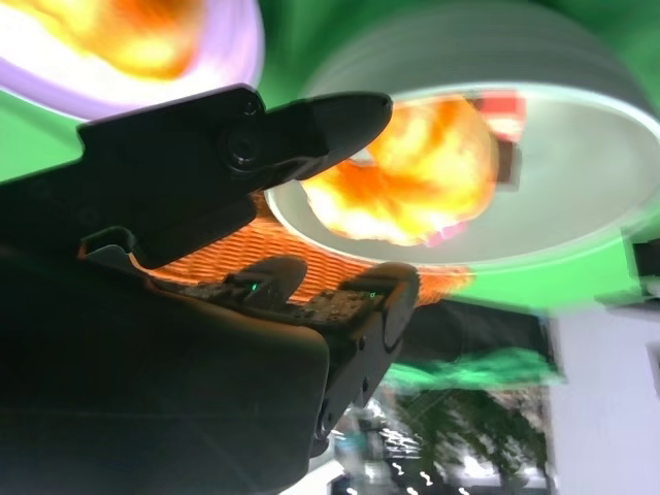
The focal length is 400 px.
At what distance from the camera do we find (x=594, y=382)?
2176 mm

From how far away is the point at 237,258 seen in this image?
1.464ft

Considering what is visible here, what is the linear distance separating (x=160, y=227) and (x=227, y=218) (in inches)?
0.73

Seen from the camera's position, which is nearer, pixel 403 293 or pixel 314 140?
pixel 314 140

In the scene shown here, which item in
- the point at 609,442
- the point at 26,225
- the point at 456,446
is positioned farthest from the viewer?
the point at 456,446

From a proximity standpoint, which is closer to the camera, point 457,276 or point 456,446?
point 457,276

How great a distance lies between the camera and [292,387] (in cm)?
6.9

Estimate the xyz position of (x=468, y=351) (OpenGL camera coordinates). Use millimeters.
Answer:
(347, -270, -1033)

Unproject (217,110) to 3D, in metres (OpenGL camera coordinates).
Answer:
(-0.022, 0.026, -0.075)

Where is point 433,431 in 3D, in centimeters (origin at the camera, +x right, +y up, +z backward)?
(102.6, -191.1, -412.0)

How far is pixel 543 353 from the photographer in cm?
109.1

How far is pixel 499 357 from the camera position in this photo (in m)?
1.05

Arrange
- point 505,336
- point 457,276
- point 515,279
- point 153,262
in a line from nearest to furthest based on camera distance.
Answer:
point 153,262, point 457,276, point 515,279, point 505,336

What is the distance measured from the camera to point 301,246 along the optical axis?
467 millimetres

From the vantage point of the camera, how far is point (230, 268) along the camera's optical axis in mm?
442

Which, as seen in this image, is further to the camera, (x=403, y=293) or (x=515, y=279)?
(x=515, y=279)

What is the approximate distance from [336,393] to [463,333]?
1.03 metres

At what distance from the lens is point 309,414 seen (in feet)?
0.24

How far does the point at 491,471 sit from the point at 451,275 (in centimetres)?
473.3

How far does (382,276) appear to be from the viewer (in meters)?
0.13

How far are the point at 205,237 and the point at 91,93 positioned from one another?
249 mm

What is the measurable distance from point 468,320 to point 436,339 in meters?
0.11

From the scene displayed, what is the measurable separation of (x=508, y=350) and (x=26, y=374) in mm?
1160
